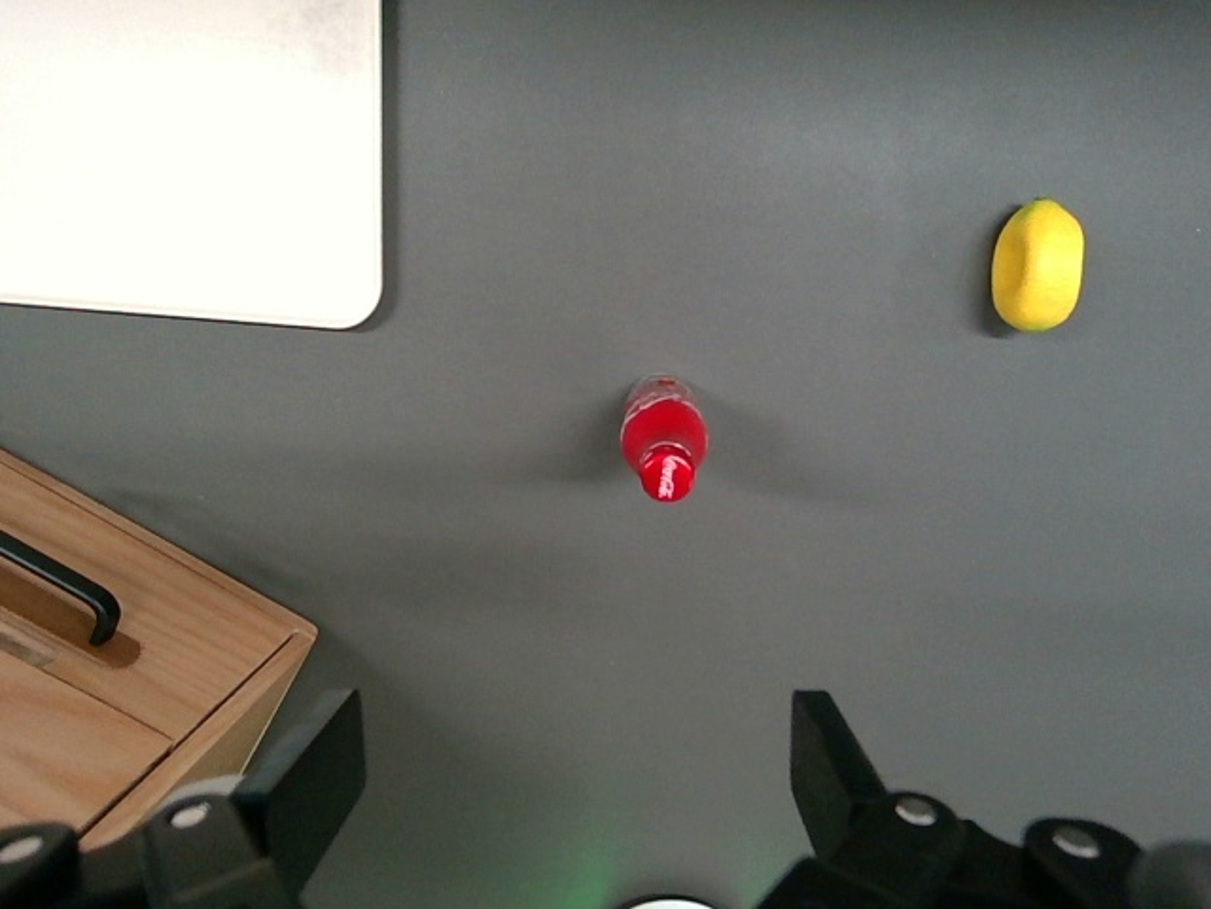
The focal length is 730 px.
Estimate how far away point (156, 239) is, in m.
0.529
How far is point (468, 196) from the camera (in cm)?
51.4
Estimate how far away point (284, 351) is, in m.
0.548
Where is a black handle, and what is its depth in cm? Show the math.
Location: (70, 584)
Edges: (18, 537), (114, 631)
Size in the image = sqrt((114 - 18)^2 + (631 - 537)^2) = 134 px
Physical size: about 8.5 cm
Distance from the camera = focal length * physical size / size in the image = 730 * 8.5 / 134 = 46.3 cm
